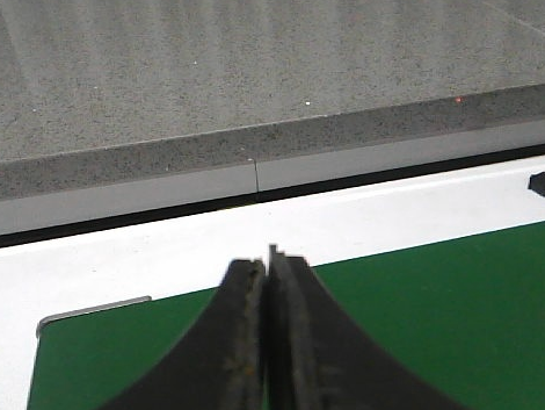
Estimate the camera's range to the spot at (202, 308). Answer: 40.3cm
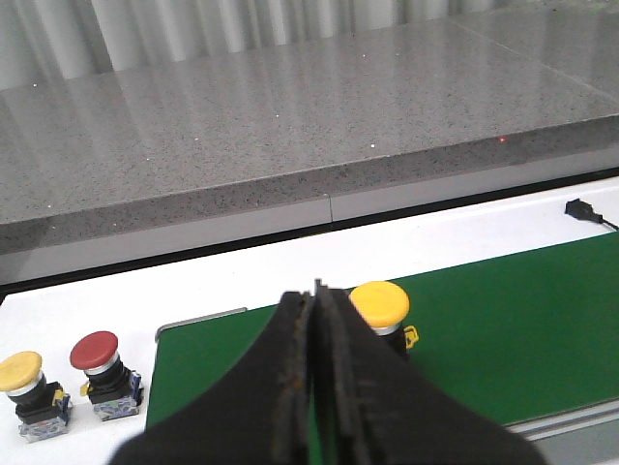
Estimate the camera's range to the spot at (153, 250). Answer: 59.8cm
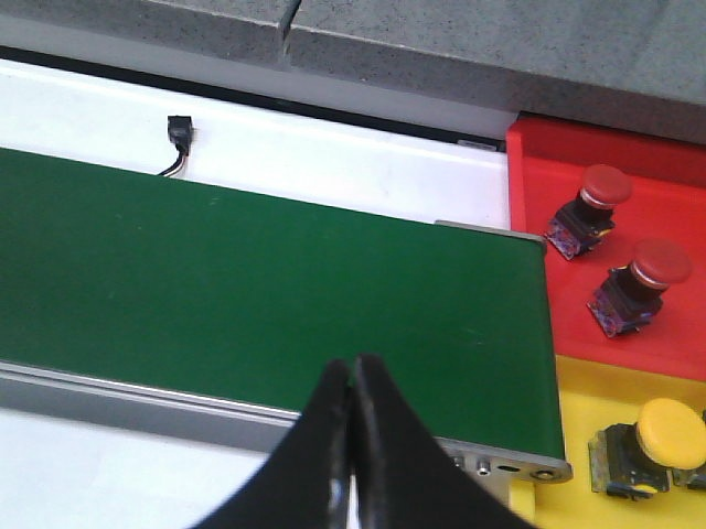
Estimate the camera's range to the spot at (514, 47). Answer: 47.8cm
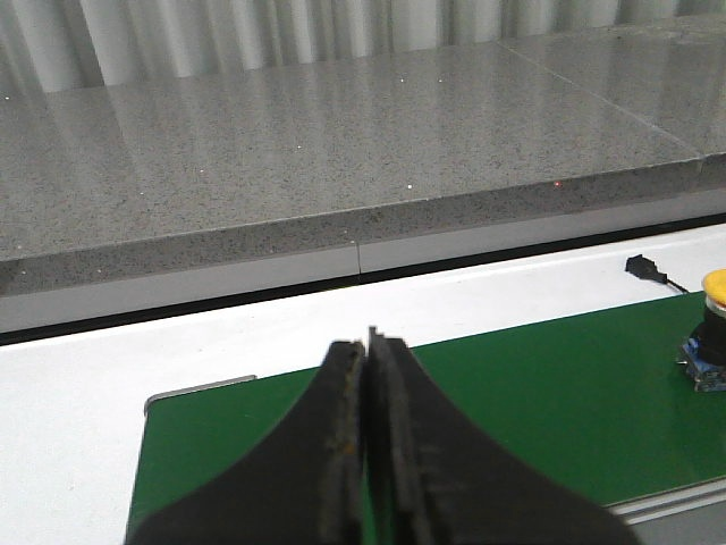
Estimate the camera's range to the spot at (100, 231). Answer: 56.0cm
